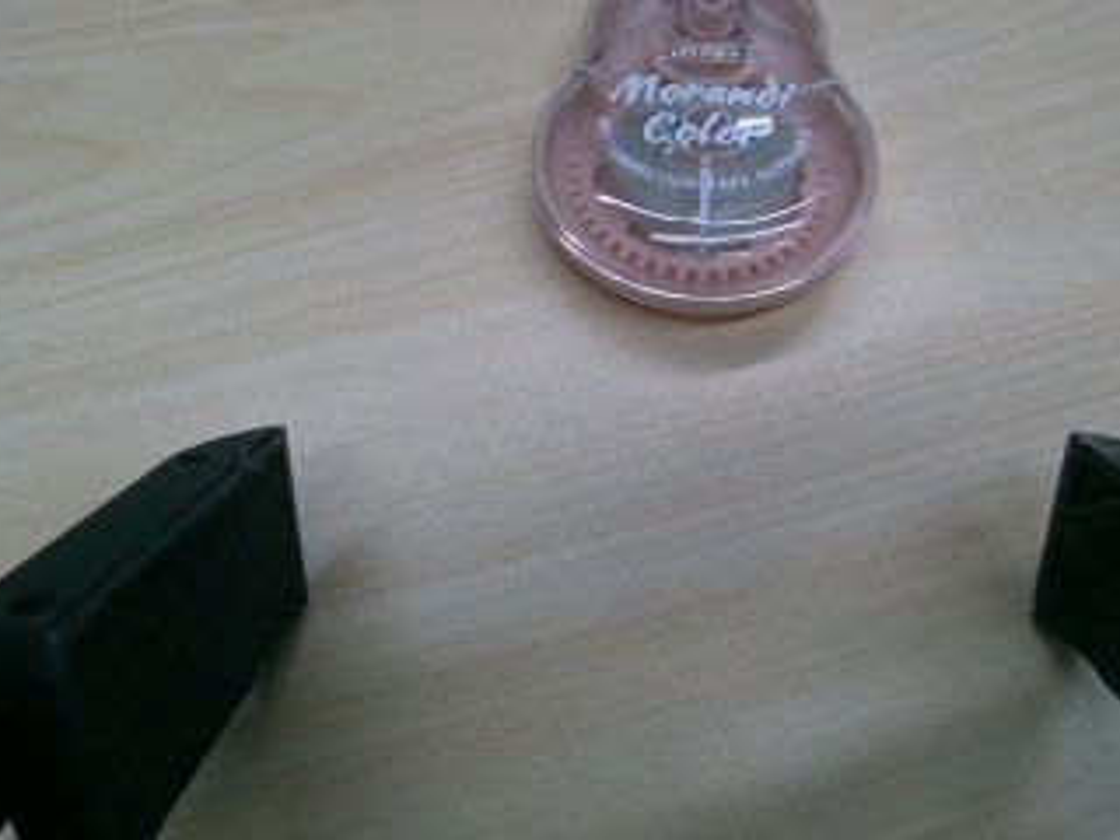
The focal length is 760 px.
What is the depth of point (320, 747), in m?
0.090
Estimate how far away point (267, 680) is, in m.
0.093
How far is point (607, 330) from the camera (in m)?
0.115
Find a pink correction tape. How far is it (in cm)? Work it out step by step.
Location: (701, 138)
Edges: (537, 157), (873, 157)
Size in the image = 873 - 537 = 336 px
Physical size ≈ 5.2 cm
Depth = focal length × physical size / size in the image = 760 × 5.2 / 336 = 11.8 cm
